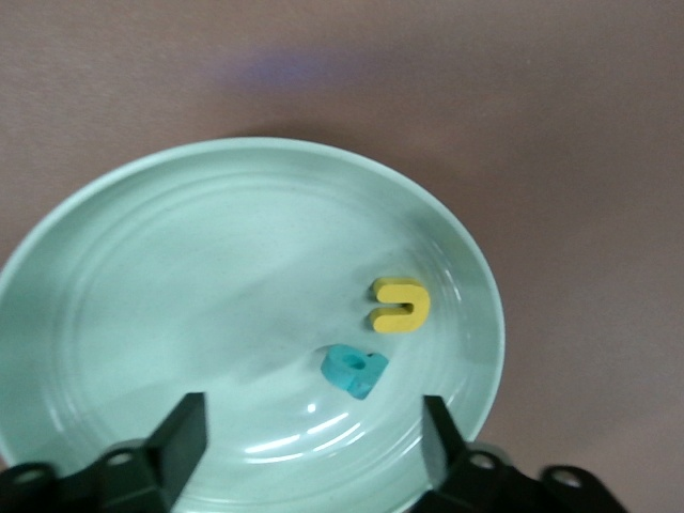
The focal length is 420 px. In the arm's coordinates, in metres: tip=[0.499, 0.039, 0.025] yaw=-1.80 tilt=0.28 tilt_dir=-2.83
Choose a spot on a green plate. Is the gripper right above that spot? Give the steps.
Green plate: pixel (129, 278)
Spot straight below the gripper: (311, 367)
Gap right in the image ≈ -0.068 m
Gap up in the image ≈ 0.052 m
Image right, in the arm's axes = (cos(yaw), sin(yaw)) = (cos(-1.80), sin(-1.80)) = (-0.227, -0.974)
Image up, in the arm's axes = (-sin(yaw), cos(yaw)) = (0.974, -0.227)
Move = gap right · image right + gap up · image up = -0.068 · (-0.227, -0.974) + 0.052 · (0.974, -0.227) = (0.066, 0.054) m
Goal = tip + move = (0.499, 0.039) + (0.066, 0.054) = (0.565, 0.093) m
Length of the move = √(0.066² + 0.054²) = 0.085 m
Lined up (within 0.02 m)? 0.085 ≥ 0.02, so no
